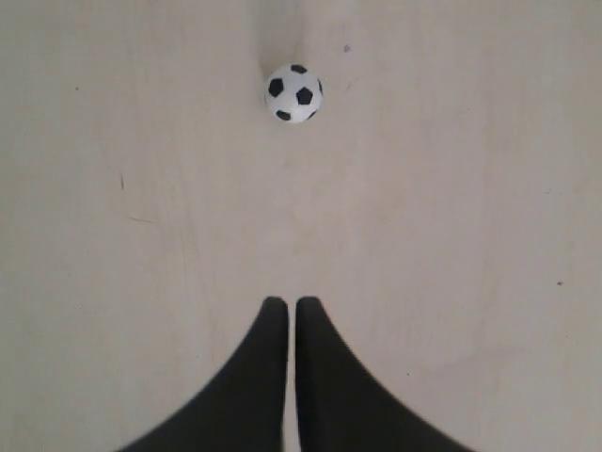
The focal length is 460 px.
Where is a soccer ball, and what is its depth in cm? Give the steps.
Location: (293, 89)
Edges: (270, 76), (316, 111)
Apparent size = √((316 - 270)² + (111 - 76)²) = 58 px
Actual size ≈ 3.4 cm
Distance = focal length × actual size / apparent size = 460 × 3.4 / 58 = 27.0 cm
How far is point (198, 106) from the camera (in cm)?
28.2
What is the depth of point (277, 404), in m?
0.072
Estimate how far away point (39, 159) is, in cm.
26.1
